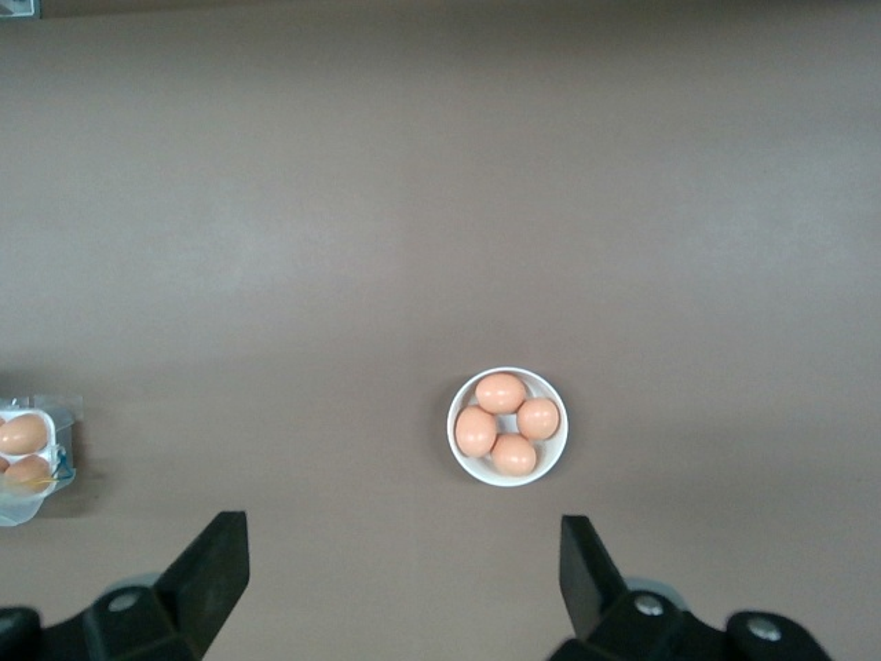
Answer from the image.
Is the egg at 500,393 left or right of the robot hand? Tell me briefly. Right, that's it.
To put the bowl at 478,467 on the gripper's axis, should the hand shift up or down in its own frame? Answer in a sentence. Shift down.
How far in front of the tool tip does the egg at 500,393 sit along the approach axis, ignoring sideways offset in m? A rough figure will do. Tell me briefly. Roughly 0.36 m ahead of the tips.
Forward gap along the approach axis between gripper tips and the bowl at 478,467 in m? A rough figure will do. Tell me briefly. The bowl at 478,467: 0.37 m.
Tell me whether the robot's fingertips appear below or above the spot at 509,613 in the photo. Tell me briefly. The robot's fingertips appear above the spot at 509,613 in the photo.
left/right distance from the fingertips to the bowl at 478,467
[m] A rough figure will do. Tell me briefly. Best guess: 0.05 m to the right.
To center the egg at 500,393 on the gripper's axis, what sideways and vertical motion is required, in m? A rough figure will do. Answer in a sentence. It's 0.07 m to the right and 0.04 m down.
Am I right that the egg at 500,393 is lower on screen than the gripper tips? No.
